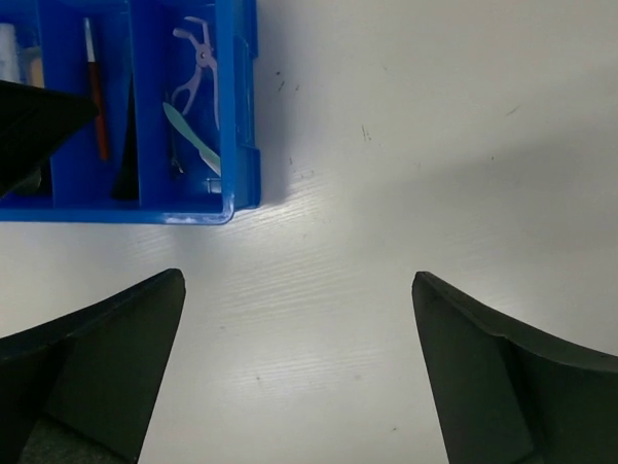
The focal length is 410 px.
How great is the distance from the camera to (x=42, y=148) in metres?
0.236

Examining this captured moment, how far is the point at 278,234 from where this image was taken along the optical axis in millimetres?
379

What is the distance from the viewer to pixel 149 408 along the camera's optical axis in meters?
0.122

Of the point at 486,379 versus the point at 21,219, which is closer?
the point at 486,379

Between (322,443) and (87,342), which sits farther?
(322,443)

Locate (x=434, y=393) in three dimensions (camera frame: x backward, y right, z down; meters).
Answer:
(-0.125, 0.039, 0.050)

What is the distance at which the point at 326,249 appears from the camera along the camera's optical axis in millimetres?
373

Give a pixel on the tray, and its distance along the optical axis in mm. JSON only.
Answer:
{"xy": [238, 96], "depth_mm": 288}

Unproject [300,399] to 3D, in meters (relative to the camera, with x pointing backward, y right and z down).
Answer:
(-0.401, -0.008, 0.166)

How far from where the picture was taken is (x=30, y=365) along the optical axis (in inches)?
2.81

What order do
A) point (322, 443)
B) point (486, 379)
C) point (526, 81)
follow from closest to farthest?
point (486, 379)
point (526, 81)
point (322, 443)

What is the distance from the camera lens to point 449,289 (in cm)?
12.1

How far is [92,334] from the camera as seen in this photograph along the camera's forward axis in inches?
3.55

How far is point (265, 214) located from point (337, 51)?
157 millimetres

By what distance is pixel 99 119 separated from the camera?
0.380 meters

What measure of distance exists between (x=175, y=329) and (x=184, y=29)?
0.313 meters

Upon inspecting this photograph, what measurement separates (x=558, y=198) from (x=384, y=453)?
28.6 cm

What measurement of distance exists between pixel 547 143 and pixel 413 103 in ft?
0.373
